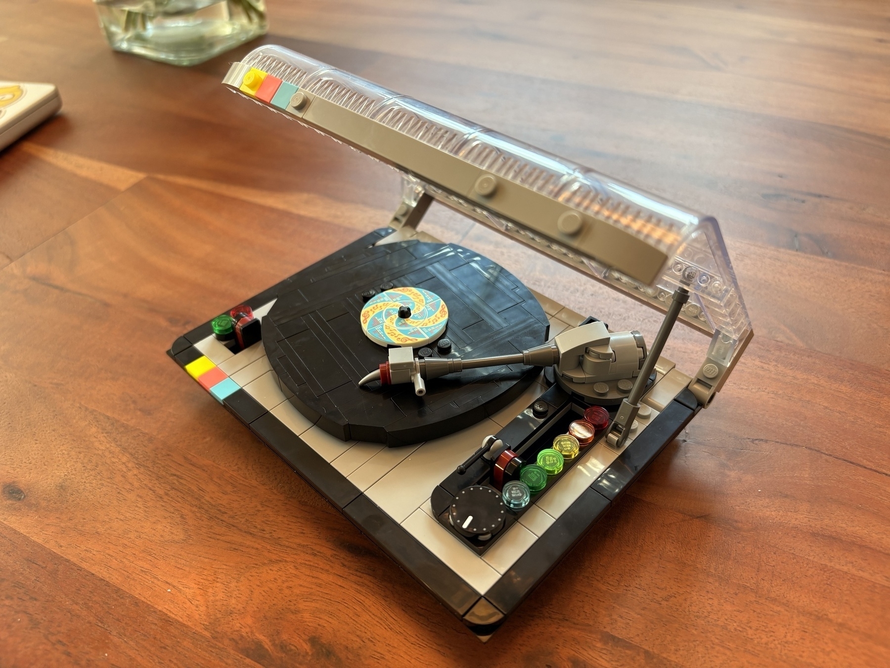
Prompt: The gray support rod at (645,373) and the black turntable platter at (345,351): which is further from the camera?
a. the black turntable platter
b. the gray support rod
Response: a.

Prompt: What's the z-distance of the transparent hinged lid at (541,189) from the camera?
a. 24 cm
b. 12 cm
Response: a.

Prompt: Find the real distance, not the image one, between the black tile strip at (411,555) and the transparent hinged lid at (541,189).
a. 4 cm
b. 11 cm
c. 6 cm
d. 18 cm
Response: b.

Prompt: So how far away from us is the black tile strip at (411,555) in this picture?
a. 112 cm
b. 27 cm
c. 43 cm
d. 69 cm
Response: b.

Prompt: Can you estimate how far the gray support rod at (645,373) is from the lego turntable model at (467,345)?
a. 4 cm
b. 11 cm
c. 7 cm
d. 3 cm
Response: c.

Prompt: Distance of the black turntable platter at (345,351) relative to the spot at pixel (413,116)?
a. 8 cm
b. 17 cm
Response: a.

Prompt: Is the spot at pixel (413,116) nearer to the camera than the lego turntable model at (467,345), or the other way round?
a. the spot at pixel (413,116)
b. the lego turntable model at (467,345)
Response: a.

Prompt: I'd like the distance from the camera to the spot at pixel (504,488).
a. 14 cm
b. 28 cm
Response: b.

